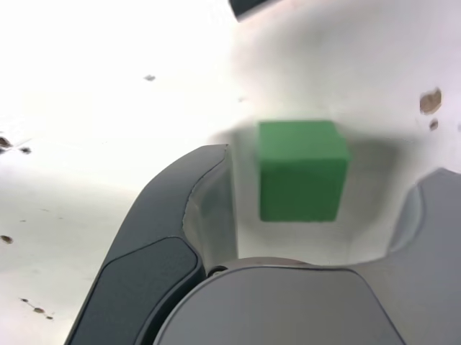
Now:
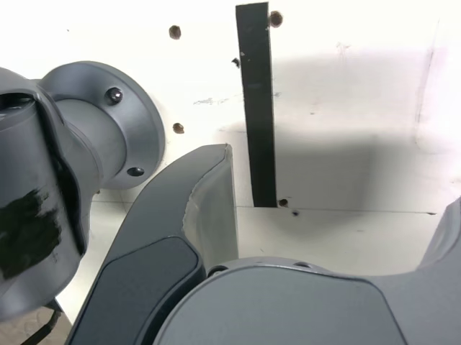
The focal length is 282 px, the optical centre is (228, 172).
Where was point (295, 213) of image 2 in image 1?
[26, 150]
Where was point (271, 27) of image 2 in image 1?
out of view
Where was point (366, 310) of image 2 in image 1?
on the gripper
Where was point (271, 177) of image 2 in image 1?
out of view
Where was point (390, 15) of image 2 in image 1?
out of view
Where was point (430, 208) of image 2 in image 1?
[142, 70]
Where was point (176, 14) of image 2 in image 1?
out of view
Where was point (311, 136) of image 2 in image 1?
out of view
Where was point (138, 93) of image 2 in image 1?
out of view
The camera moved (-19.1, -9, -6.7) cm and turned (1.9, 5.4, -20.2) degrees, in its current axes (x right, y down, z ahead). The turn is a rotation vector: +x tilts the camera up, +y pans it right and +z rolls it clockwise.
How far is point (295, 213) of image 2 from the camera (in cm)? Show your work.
Same point in image 1: (26, 150)
Lens distortion: small
Corrected for the turn = (26, 150) rotated by (-1.9, -5.4, 20.2) degrees = (5, 80)
Parallax in x = 5 − 295 = -290 px
Pixels from centre = 5 − 228 = -223 px
Depth = (focal length × move right − pixels from centre × move ahead) ÷ parallax = (282 × (-19.1) − (-223) × (-6.7)) ÷ (-290) = (-5386.2 − 1494.1) ÷ (-290) = -6880.3 ÷ (-290) = 23.7 cm
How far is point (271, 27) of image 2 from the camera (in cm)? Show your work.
Same point in image 1: out of view, so can't triangulate
Depth ≈ 17.0 cm
